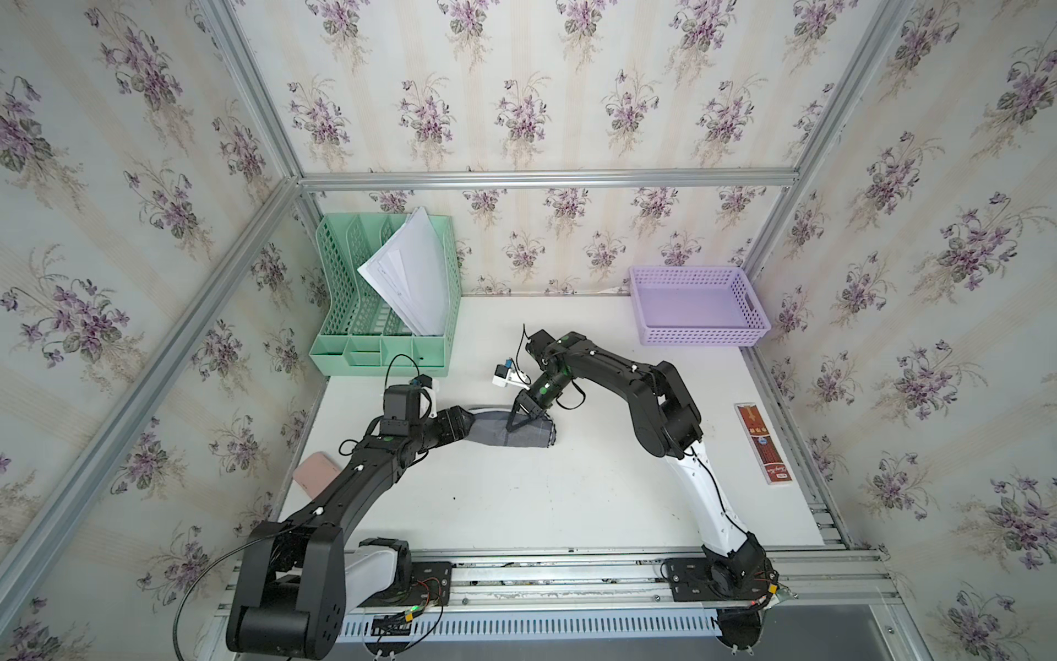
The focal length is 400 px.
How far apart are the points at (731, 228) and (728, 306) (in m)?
0.240
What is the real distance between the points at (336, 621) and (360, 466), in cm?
18.2
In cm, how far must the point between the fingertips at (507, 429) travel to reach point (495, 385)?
10.4
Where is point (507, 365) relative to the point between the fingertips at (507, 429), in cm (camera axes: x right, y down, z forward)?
0.0, -14.4, 0.1
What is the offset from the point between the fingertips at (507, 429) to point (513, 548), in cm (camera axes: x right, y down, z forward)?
1.7, 20.9, -11.1
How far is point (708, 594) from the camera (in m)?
0.735
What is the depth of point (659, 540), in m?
0.806
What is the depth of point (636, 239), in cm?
114.2
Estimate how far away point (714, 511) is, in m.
0.639
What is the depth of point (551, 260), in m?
1.178
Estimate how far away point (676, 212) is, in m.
1.074
